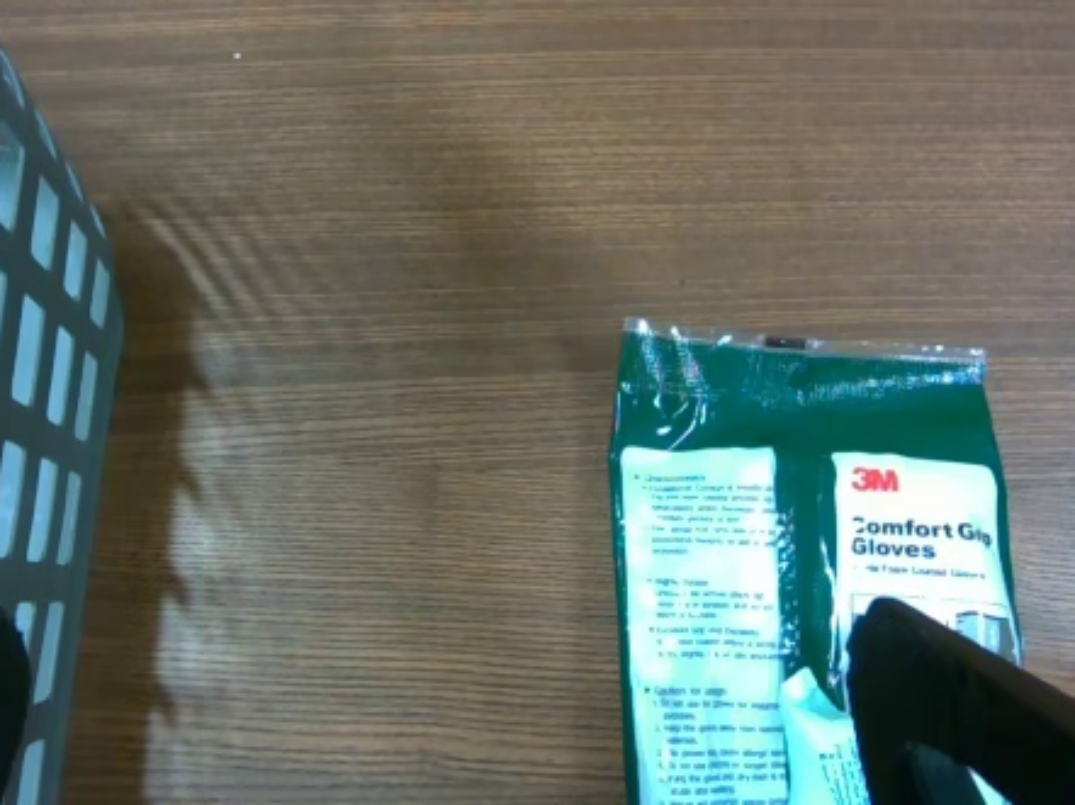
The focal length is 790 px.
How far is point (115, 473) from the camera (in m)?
0.285
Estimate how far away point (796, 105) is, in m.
0.327
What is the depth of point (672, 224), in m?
0.311
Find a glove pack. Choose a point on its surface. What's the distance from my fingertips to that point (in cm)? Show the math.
Where the fingertips would meet: pixel (432, 648), depth ≈ 9.5 cm
Glove pack: pixel (803, 565), depth ≈ 26.0 cm
Ahead = object depth - fingertip depth = 26.0 - 9.5 = 16.5 cm
Right of the fingertips ≈ 12.1 cm
Down from the fingertips ≈ 3.1 cm
Total distance = √(ahead² + right² + down²) = √(16.5² + 12.1² + 3.1²) = 20.7 cm
